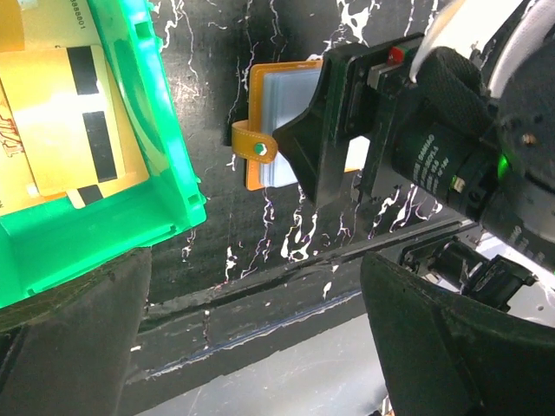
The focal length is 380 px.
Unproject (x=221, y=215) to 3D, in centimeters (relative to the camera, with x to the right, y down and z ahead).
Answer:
(-4.9, 0.6, 32.6)

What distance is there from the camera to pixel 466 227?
0.61 meters

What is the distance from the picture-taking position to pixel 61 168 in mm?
227

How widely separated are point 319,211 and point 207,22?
21.8 cm

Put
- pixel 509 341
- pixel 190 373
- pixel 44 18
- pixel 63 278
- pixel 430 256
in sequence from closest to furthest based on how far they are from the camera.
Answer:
pixel 509 341 < pixel 44 18 < pixel 63 278 < pixel 190 373 < pixel 430 256

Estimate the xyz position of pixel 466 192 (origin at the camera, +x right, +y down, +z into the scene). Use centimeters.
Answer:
(9.1, -0.7, 18.6)

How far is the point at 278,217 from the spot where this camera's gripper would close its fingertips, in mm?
218

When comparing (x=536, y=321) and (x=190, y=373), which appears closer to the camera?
(x=190, y=373)

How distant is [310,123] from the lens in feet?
0.79

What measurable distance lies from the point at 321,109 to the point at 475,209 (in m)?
0.10

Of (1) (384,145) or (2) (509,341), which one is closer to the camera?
(2) (509,341)

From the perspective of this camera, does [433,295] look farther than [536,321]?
No

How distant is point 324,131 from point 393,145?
39mm

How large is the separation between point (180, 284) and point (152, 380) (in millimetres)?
127

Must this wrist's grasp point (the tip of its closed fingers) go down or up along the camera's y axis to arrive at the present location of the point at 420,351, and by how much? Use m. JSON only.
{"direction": "down", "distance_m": 0.017}

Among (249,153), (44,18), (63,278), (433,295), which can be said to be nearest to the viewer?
(433,295)

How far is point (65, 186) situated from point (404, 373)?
22.3cm

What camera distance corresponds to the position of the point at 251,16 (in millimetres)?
253

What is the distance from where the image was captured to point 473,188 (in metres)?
0.18

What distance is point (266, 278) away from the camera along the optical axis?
0.41 meters

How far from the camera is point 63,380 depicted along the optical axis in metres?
0.08

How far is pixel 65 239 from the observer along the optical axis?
0.24 meters

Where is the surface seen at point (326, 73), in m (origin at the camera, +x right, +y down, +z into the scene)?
(0.025, -0.070, 0.196)

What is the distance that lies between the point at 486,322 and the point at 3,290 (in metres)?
0.21

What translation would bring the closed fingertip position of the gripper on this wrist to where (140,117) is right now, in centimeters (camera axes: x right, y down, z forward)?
(-6.6, -6.9, 5.5)

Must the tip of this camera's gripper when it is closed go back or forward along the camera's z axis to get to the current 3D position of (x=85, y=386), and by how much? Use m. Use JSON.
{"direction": "back", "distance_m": 0.056}

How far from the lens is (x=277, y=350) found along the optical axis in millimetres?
487
